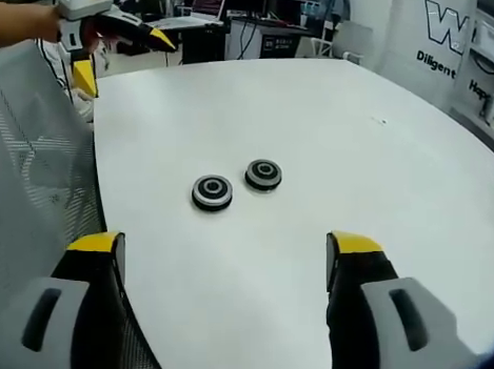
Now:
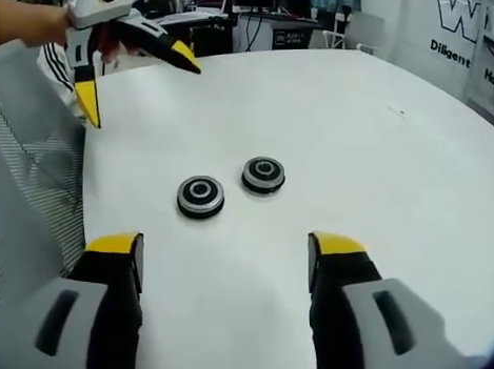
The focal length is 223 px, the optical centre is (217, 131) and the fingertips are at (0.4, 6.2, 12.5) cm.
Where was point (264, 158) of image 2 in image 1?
[265, 160]
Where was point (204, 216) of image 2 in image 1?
[215, 209]
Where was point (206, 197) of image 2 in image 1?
[218, 192]
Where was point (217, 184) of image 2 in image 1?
[227, 182]
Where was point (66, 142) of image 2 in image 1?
[75, 143]
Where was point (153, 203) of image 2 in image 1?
[166, 198]
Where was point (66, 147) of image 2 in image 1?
[74, 148]
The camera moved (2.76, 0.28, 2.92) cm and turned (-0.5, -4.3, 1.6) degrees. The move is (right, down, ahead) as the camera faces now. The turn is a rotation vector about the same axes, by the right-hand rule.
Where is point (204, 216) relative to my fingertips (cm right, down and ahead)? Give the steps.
In image 1: (215, 209)
Lens distortion: small
Without the rotation = (215, 209) rotated by (0.5, 4.3, -1.6) degrees = (234, 207)
Parallax in x = 234 - 204 = 30 px
Pixels from centre = 234 - 217 = 17 px
Depth = (focal length · move right - pixels from centre · move ahead) / parallax = (223 · 2.76 - 17 · 2.92) / 30 = (615.48 - 49.64) / 30 = 565.84 / 30 = 18.9 cm
Right of the camera ≈ -1.2 cm
Down from the camera ≈ 7.6 cm
From the fingertips = (right, down, depth) - fingertips = (-1.2, 7.6, 18.9) - (0.4, 6.2, 12.5) = (-1.6, 1.4, 6.4) cm
Is that point where the fingertips would close? no
